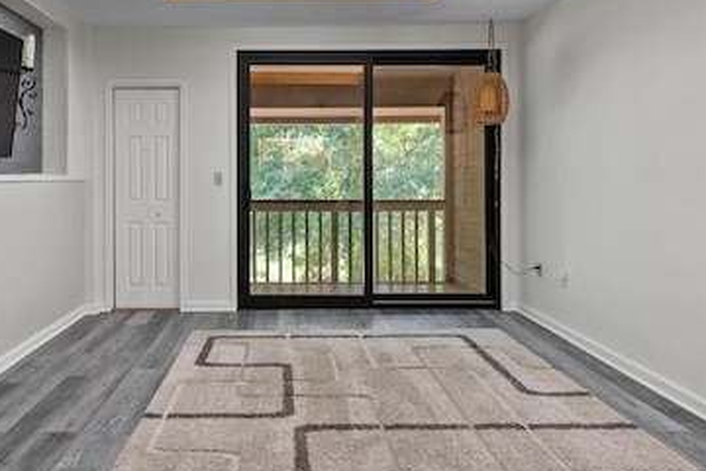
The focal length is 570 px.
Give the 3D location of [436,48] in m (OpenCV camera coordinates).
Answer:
(0.66, -1.54, 4.70)

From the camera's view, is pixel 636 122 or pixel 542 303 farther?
pixel 542 303

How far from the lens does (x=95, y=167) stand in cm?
439

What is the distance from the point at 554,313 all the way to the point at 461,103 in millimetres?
1855

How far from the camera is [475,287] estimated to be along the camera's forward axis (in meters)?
5.14

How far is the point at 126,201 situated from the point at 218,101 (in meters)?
1.12

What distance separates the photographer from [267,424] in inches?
97.3

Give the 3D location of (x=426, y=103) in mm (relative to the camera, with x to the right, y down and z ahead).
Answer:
(613, -1161, 5024)

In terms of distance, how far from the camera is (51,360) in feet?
10.6

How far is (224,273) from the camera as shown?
4.65m

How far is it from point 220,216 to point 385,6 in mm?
2056

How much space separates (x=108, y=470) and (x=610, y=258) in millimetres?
2928

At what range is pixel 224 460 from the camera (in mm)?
2155

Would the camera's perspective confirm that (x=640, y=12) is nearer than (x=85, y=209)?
Yes

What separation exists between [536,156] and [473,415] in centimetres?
248

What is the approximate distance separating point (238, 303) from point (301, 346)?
1.21 m

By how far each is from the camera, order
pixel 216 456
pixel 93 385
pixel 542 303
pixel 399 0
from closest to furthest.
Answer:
1. pixel 216 456
2. pixel 93 385
3. pixel 399 0
4. pixel 542 303

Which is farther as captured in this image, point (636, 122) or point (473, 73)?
point (473, 73)

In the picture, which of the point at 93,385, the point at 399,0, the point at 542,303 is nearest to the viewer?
the point at 93,385

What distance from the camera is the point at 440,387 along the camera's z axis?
9.96ft

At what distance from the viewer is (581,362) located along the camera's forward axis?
3633mm

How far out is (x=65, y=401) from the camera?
266 cm

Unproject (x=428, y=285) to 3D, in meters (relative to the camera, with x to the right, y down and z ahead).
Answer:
(0.64, 0.43, 5.40)
